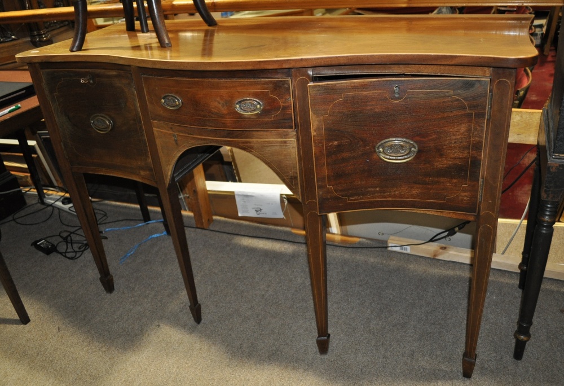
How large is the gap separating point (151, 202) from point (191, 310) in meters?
0.80

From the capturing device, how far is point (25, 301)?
168 cm

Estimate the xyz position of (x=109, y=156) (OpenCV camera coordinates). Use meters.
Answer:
(-0.46, -0.10, 1.32)

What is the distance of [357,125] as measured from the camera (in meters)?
0.97

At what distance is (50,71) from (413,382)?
1.20m

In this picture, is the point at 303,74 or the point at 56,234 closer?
the point at 303,74

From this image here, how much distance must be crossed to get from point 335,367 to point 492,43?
874 mm

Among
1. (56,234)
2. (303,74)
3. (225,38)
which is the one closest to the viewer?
(303,74)

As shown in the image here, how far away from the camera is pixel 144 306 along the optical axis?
1606 mm

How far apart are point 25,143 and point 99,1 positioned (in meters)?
0.73

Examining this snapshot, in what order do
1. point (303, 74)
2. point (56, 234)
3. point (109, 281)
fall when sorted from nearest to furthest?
1. point (303, 74)
2. point (109, 281)
3. point (56, 234)

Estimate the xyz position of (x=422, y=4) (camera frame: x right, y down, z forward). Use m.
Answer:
(0.38, -0.51, 1.35)

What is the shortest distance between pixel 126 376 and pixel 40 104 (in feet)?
2.50

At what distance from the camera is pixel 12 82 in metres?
1.67

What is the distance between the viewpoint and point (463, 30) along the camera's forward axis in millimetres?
1034

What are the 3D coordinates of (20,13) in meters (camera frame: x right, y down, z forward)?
(-0.97, -0.67, 1.85)

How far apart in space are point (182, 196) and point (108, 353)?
2.46 feet

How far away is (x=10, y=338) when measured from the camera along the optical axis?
1526 millimetres

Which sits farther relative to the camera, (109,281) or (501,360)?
(109,281)

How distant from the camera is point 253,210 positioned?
194 cm

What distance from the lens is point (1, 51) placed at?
221 cm

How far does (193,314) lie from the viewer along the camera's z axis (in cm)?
150

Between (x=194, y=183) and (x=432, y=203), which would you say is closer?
(x=432, y=203)
